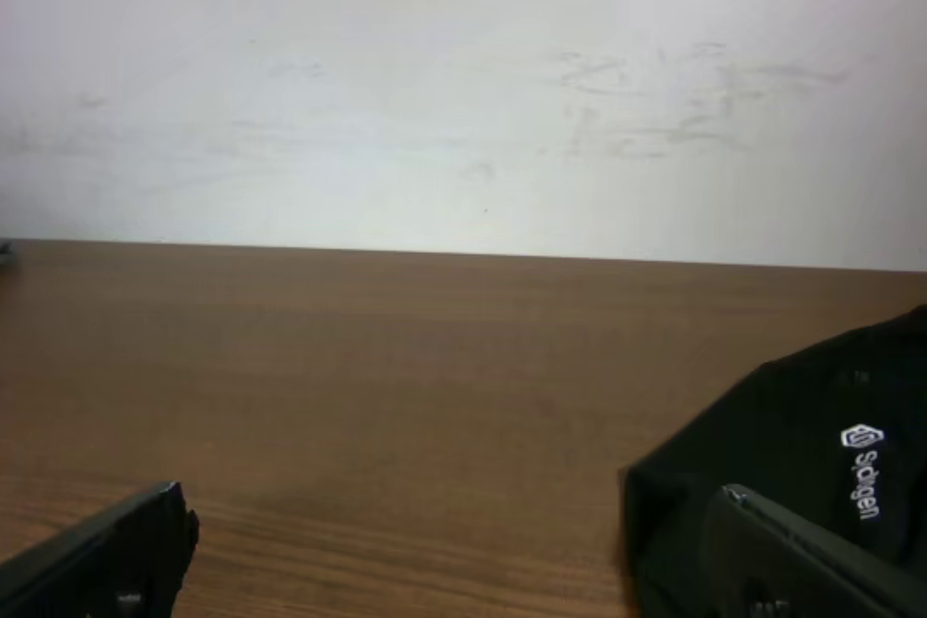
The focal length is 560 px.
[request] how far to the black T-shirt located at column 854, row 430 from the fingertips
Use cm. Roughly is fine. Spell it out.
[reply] Thirty-five centimetres
